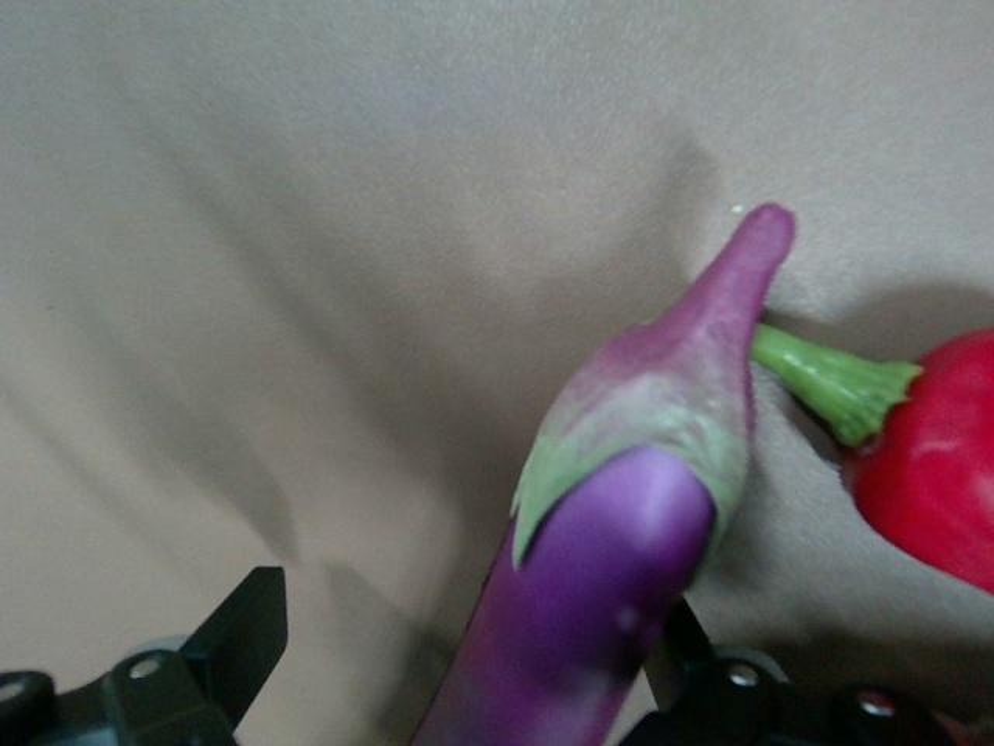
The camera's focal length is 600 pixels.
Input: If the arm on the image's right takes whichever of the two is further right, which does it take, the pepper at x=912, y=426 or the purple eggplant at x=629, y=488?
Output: the pepper
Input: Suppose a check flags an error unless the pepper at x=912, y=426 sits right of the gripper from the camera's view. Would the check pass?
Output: yes
